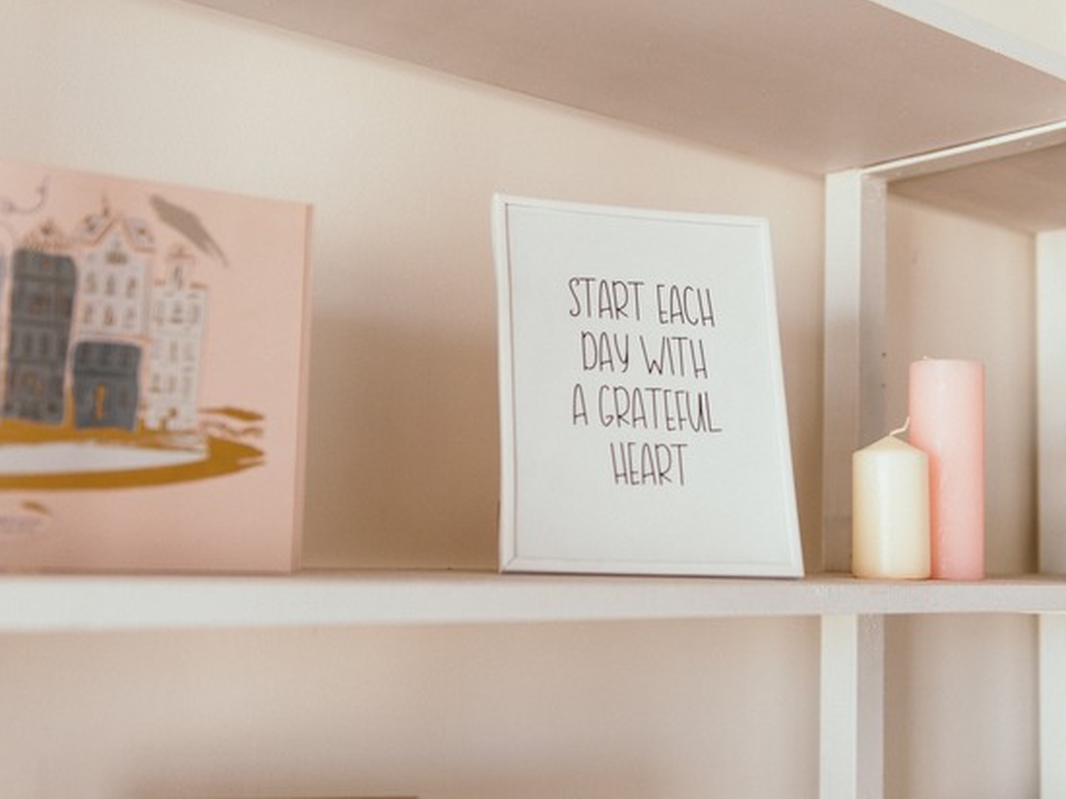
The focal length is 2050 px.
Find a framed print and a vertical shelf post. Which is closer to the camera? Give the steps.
Framed print: pixel (640, 394), depth ≈ 159.4 cm
Vertical shelf post: pixel (849, 346), depth ≈ 205.0 cm
Comparison: 159.4 < 205.0
Answer: framed print
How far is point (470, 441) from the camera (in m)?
1.77
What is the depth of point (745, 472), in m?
1.61
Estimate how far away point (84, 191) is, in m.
1.33
